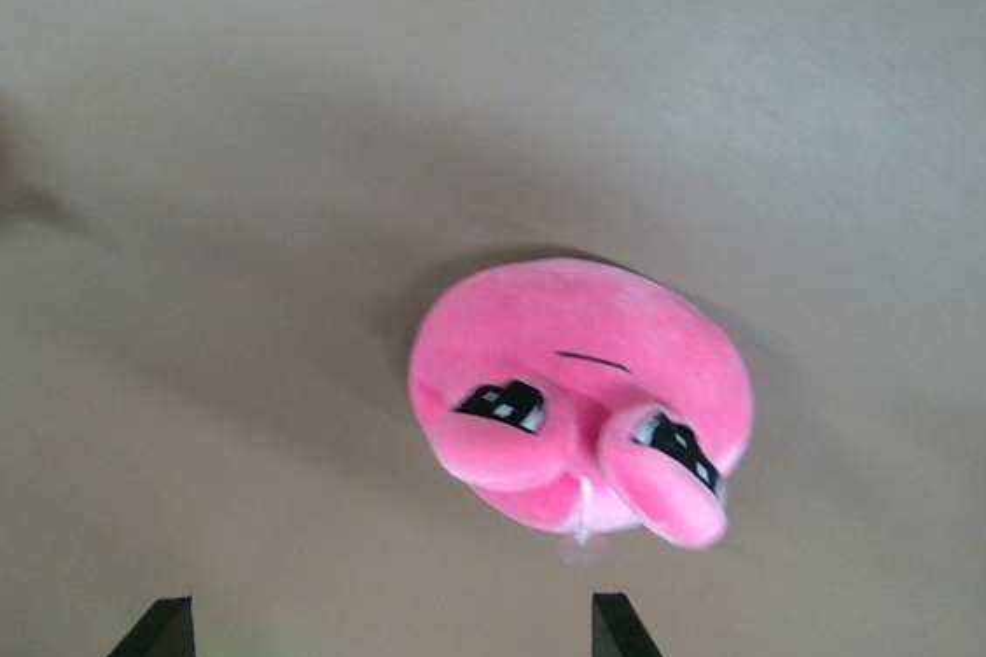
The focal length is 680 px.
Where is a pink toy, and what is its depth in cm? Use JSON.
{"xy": [579, 394], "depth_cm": 30.7}
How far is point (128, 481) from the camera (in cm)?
58.7
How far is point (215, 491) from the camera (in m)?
0.565
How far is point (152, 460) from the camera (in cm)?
57.2
